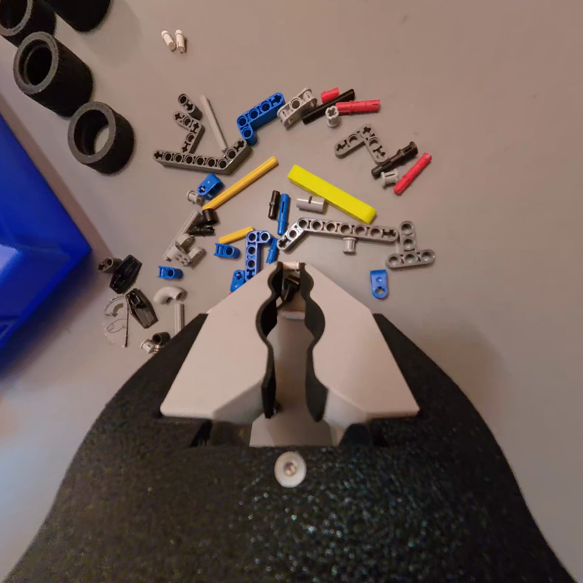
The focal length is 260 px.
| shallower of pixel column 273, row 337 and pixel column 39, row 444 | Pixel column 273, row 337. |
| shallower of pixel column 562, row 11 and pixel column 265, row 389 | Pixel column 265, row 389. |
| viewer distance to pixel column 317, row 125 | 15.2 centimeters. |
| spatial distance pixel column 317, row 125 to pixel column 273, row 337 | 12.9 centimeters. |
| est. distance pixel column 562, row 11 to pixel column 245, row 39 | 16.5 centimeters. |
